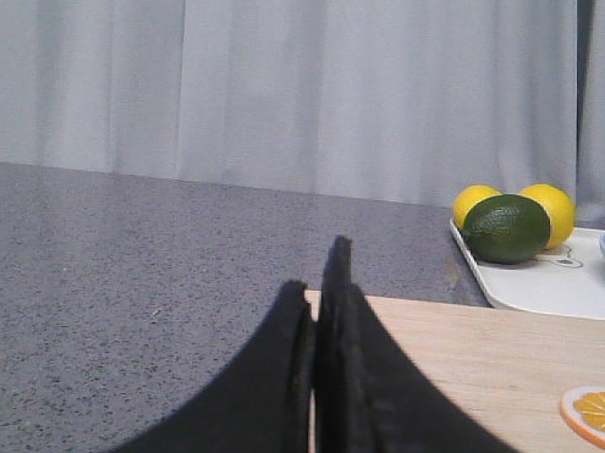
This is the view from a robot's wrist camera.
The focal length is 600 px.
[INFO] the tray located at [545, 287] z distance from camera (inches): 20.4
[INFO] est. distance the surface at [345, 390] to the tray located at [545, 287] (inches): 18.8
[INFO] more remote of the surface at [313, 158] and the surface at [345, 390]: surface at [313, 158]
[INFO] the surface at [550, 209] observed depth (inches): 23.3
[INFO] the surface at [65, 252] depth from viewpoint (inches): 20.4
[INFO] camera-to-surface at [509, 27] distance (inches): 28.1
[INFO] estimated 3D distance, the surface at [65, 252] to the surface at [550, 209] (inches): 17.9
[INFO] the surface at [163, 302] z distance from camera (inches): 17.1
